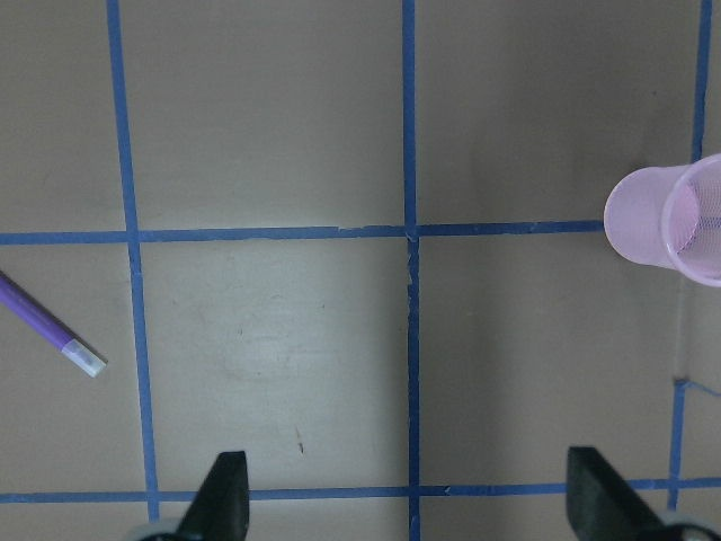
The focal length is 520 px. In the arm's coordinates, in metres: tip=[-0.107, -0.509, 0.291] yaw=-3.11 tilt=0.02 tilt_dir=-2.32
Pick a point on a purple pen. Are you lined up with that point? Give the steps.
Purple pen: pixel (14, 298)
Going straight down, the gripper lands at: (376, 303)
Error right in the image ≈ -0.313 m
Error up in the image ≈ 0.014 m
Image right, in the arm's axes = (cos(yaw), sin(yaw)) = (cos(-3.11), sin(-3.11)) = (-1.000, -0.032)
Image up, in the arm's axes = (-sin(yaw), cos(yaw)) = (0.032, -1.000)
Move = error right × image right + error up × image up = -0.313 × (-1.000, -0.032) + 0.014 × (0.032, -1.000) = (0.313, -0.004) m
Target = tip + move = (-0.107, -0.509) + (0.313, -0.004) = (0.206, -0.513) m
Length of the move = √(0.313² + (-0.004)²) = 0.313 m
Lined up (within 0.02 m)? 0.313 ≥ 0.02, so no
